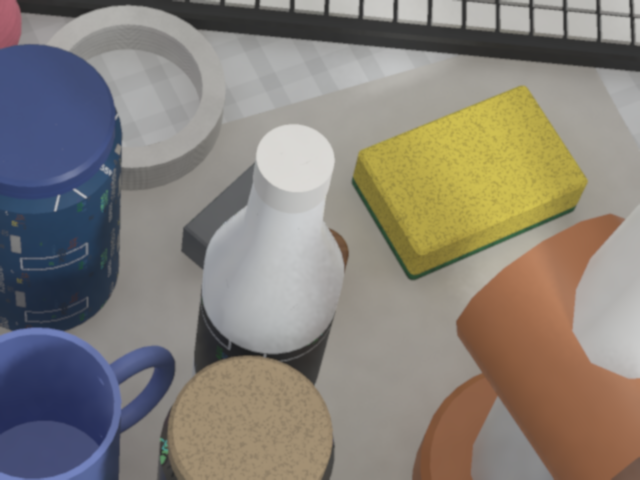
Can you tell how far the bottle seen at (274, 262) is from the camera in cm?
Approx. 73.1 cm
Figure out the depth difference between the sponge seen at (467, 181) and the closer spot at pixel (73, 69)
In cm, please.
Approx. 13.5 cm
What is the distance between the camera and the mug seen at (69, 404) in cm?
Approx. 84.6 cm
Give the depth of the spot at pixel (592, 29) relative to the camera. In cm, please.
Approx. 99.8 cm
Judging by depth only, is the spot at pixel (470, 140) nearer to the viewer than the spot at pixel (12, 124)? Return a boolean.
False
Distance of the mug seen at (69, 404) relative to the sponge seen at (467, 181) in cm?
Approx. 23.5 cm
How far is the spot at pixel (341, 235) from me, looking through this camera in cm?
Approx. 93.9 cm
For this image, is the spot at pixel (27, 317) less than 200 cm away from the camera? Return a boolean.
True
